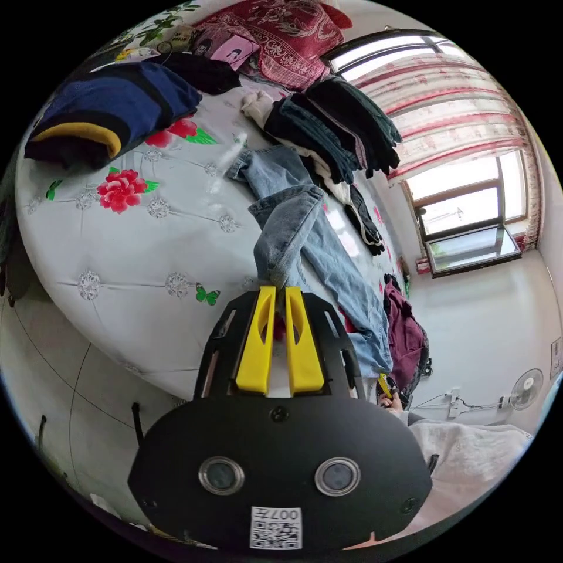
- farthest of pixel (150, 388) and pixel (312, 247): Pixel (312, 247).
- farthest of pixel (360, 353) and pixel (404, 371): Pixel (404, 371).
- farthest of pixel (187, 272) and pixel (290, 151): Pixel (290, 151).
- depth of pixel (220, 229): 25.4 cm.
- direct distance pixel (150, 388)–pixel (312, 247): 43.5 cm.
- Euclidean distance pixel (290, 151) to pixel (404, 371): 117.1 cm.
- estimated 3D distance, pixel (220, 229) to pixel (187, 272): 9.4 cm.
